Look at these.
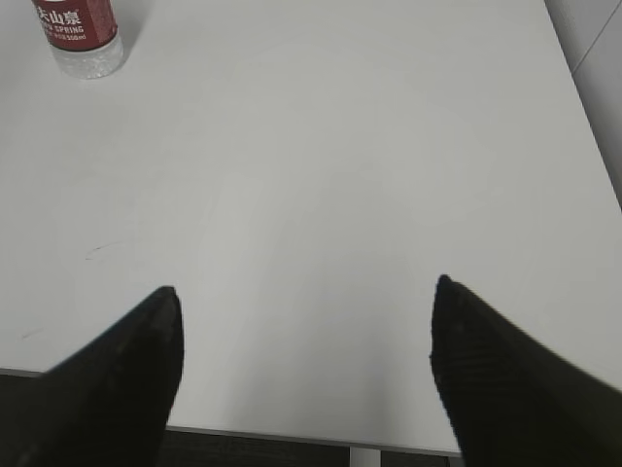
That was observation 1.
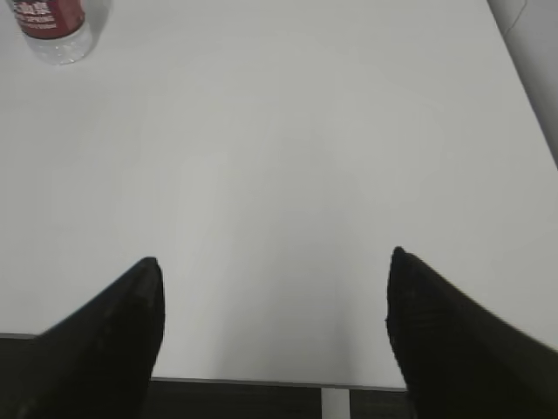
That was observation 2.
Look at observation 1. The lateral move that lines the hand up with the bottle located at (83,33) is 0.196 m left.
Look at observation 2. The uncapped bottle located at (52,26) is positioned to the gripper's left.
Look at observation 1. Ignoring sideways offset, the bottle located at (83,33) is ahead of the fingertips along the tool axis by 0.369 m.
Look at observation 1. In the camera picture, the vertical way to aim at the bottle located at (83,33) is up.
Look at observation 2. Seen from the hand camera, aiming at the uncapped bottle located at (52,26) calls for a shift up.
